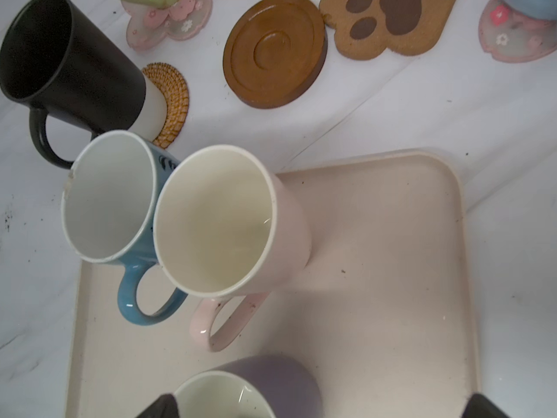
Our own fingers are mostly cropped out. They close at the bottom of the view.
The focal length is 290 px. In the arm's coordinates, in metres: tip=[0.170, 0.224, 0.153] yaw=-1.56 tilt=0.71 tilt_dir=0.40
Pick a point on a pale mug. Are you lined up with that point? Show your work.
Pale mug: pixel (212, 210)
Spot straight below the gripper: (371, 347)
Gap right in the image ≈ -0.097 m
Gap up in the image ≈ 0.092 m
Image right, in the arm's axes = (cos(yaw), sin(yaw)) = (cos(-1.56), sin(-1.56)) = (0.011, -1.000)
Image up, in the arm's axes = (-sin(yaw), cos(yaw)) = (1.000, 0.011)
Move = gap right × image right + gap up × image up = -0.097 × (0.011, -1.000) + 0.092 × (1.000, 0.011) = (0.091, 0.098) m
New position = tip + move = (0.170, 0.224) + (0.091, 0.098) = (0.261, 0.322) m
Length of the move = √(0.091² + 0.098²) = 0.134 m
Lined up (within 0.02 m)? 0.134 ≥ 0.02, so no
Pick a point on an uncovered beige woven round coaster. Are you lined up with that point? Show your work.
Uncovered beige woven round coaster: pixel (160, 72)
Spot straight below the gripper: (371, 347)
Gap right in the image ≈ -0.227 m
Gap up in the image ≈ 0.275 m
Image right, in the arm's axes = (cos(yaw), sin(yaw)) = (cos(-1.56), sin(-1.56)) = (0.011, -1.000)
Image up, in the arm's axes = (-sin(yaw), cos(yaw)) = (1.000, 0.011)
Move = gap right × image right + gap up × image up = -0.227 × (0.011, -1.000) + 0.275 × (1.000, 0.011) = (0.273, 0.230) m
New position = tip + move = (0.170, 0.224) + (0.273, 0.230) = (0.443, 0.454) m
Length of the move = √(0.273² + 0.230²) = 0.357 m
Lined up (within 0.02 m)? 0.357 ≥ 0.02, so no
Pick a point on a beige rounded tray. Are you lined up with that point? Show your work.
Beige rounded tray: pixel (370, 318)
Spot straight below the gripper: (371, 347)
Gap right in the image ≈ 0.000 m
Gap up in the image ≈ 0.020 m
Image right, in the arm's axes = (cos(yaw), sin(yaw)) = (cos(-1.56), sin(-1.56)) = (0.011, -1.000)
Image up, in the arm's axes = (-sin(yaw), cos(yaw)) = (1.000, 0.011)
Move = gap right × image right + gap up × image up = 0.000 × (0.011, -1.000) + 0.020 × (1.000, 0.011) = (0.020, 0.000) m
New position = tip + move = (0.170, 0.224) + (0.020, 0.000) = (0.190, 0.224) m
Length of the move = √(0.020² + 0.000²) = 0.02000 m
Lined up (within 0.02 m)? 0.02000 ≥ 0.02, so no
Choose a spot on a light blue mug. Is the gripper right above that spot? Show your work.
Light blue mug: pixel (120, 172)
Spot straight below the gripper: (371, 347)
Gap right in the image ≈ -0.170 m
Gap up in the image ≈ 0.123 m
Image right, in the arm's axes = (cos(yaw), sin(yaw)) = (cos(-1.56), sin(-1.56)) = (0.011, -1.000)
Image up, in the arm's axes = (-sin(yaw), cos(yaw)) = (1.000, 0.011)
Move = gap right × image right + gap up × image up = -0.170 × (0.011, -1.000) + 0.123 × (1.000, 0.011) = (0.121, 0.171) m
New position = tip + move = (0.170, 0.224) + (0.121, 0.171) = (0.291, 0.395) m
Length of the move = √(0.121² + 0.171²) = 0.209 m
Lined up (within 0.02 m)? 0.209 ≥ 0.02, so no
